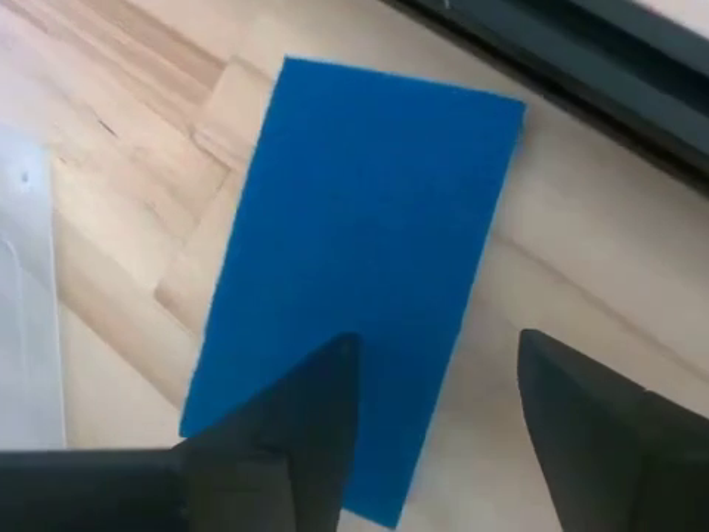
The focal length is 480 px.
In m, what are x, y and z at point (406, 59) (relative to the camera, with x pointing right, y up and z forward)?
(0.014, 0.056, 0.129)

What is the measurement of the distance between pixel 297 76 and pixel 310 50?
0.65 inches

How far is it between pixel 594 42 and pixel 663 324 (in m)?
0.066

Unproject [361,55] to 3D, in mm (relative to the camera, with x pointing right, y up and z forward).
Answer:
(2, 58, 134)

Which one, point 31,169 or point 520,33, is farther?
point 31,169

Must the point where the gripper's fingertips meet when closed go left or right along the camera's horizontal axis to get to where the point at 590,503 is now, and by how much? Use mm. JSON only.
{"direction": "right", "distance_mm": 17}

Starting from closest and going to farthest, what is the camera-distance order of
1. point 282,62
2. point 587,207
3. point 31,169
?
point 587,207, point 282,62, point 31,169

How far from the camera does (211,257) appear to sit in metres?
0.147

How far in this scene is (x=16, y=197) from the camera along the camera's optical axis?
0.171 metres

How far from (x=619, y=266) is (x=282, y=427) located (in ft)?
0.292

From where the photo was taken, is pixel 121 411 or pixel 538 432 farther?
pixel 121 411

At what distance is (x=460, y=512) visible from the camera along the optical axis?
120mm

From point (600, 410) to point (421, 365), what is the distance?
5.1 centimetres

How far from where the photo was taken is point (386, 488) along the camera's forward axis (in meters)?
0.117

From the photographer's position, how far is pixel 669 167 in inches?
4.17

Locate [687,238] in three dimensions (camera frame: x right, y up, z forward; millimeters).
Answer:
(78, 6, 106)

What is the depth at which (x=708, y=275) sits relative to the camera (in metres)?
0.104

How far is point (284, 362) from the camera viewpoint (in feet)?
0.414

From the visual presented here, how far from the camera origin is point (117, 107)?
0.160 metres

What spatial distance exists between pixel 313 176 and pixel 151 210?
6.0cm

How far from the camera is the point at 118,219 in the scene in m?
0.158

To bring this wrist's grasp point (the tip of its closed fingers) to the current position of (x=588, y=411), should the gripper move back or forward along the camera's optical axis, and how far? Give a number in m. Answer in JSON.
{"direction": "back", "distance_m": 0.036}

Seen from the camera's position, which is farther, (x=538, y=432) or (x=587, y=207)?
(x=587, y=207)

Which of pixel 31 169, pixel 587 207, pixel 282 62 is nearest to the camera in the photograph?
pixel 587 207

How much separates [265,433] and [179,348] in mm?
96

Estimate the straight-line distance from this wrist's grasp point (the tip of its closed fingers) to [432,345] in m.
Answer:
0.007

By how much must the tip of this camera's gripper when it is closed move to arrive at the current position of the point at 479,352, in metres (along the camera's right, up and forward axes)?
(0.012, -0.003, 0.013)
